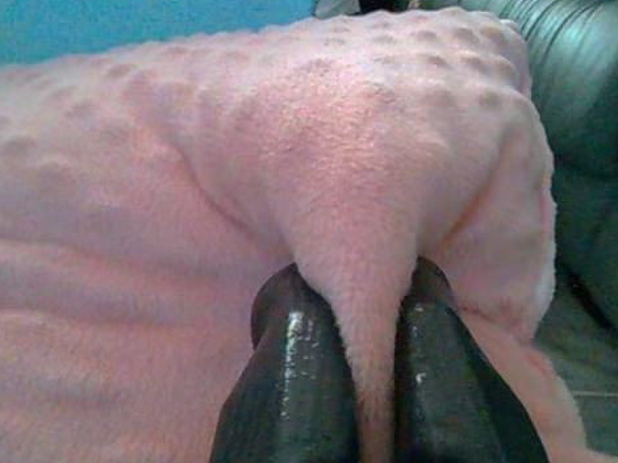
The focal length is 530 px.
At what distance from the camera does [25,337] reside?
100 millimetres

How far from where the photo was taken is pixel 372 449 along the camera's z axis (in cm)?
6.4

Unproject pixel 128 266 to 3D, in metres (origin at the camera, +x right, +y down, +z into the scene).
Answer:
(-0.038, 0.007, 0.111)

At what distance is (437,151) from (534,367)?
4.8 cm

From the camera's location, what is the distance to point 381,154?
0.269ft

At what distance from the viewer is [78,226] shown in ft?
0.374

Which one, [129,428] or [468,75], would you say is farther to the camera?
[468,75]

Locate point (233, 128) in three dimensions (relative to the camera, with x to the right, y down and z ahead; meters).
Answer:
(-0.014, -0.019, 0.101)

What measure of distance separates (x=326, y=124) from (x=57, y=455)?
6.8 centimetres

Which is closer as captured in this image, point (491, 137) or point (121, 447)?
point (121, 447)

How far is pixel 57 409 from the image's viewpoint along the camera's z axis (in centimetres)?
8.9

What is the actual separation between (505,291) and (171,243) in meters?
0.075

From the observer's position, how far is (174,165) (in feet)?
0.386

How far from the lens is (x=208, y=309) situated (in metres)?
0.106

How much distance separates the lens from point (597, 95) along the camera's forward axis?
2.172ft

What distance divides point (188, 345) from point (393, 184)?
51 mm

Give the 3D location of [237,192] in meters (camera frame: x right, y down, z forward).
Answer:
(-0.014, -0.007, 0.102)

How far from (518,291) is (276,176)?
0.068m

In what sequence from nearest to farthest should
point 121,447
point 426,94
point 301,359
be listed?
point 301,359, point 121,447, point 426,94

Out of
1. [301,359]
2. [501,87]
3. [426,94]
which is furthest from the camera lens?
[501,87]

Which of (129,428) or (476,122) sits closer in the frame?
(129,428)

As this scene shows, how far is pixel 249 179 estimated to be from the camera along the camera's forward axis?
96 mm
